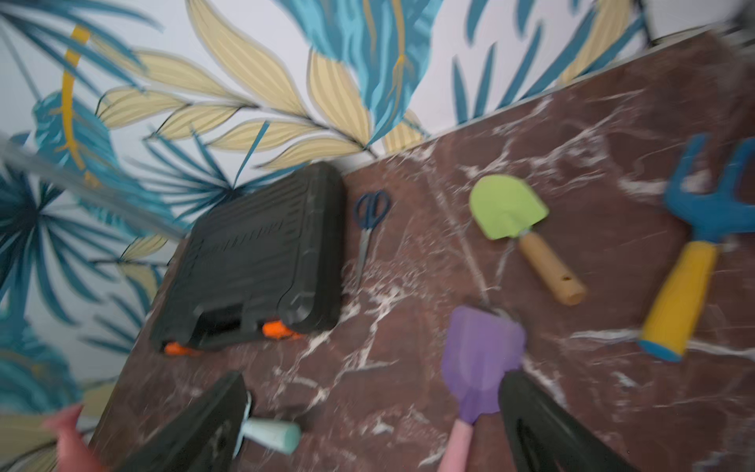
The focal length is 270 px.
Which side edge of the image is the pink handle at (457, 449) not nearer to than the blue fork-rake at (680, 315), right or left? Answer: right
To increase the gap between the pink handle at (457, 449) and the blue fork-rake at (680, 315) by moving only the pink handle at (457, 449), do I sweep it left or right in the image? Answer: left
